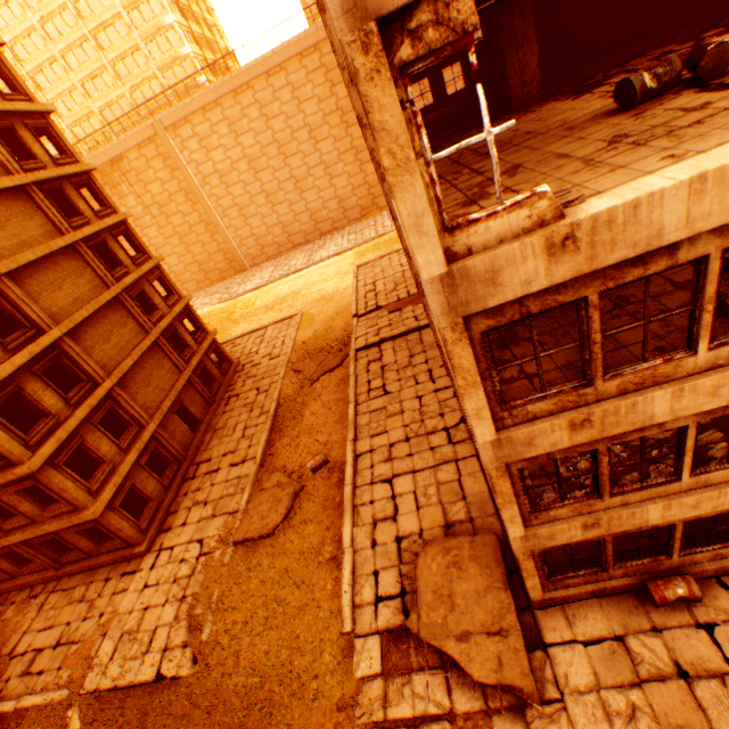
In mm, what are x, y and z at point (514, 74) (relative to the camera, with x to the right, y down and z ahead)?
(4552, -8811, 11078)

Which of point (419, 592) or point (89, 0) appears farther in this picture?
point (89, 0)

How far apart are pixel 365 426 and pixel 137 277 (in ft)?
54.8

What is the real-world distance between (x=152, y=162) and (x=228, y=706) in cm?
5117

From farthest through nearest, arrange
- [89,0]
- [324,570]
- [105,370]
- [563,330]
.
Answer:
[89,0] → [105,370] → [324,570] → [563,330]

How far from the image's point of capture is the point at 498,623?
8.91 meters

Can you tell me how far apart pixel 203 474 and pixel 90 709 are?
9.39 m

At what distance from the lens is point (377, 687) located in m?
9.27

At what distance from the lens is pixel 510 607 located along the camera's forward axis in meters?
9.07

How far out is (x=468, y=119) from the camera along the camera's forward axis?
14742 mm

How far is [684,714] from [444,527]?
610 centimetres

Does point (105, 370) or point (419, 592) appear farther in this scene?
point (105, 370)

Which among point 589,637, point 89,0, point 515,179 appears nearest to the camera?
point 515,179

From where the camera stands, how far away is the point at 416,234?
4039 mm

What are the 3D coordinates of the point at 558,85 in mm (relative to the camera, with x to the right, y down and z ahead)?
(6523, -9354, 12242)

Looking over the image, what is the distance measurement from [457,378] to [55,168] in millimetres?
25234

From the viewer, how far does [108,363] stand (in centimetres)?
1862

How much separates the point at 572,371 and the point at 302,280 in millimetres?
33459

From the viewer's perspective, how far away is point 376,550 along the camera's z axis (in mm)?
12078

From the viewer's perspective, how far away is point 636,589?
878 centimetres

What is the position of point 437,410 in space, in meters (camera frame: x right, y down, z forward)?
(3.23, 2.03, 16.02)

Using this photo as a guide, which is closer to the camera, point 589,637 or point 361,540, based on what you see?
point 589,637

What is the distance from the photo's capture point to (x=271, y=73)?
1512 inches
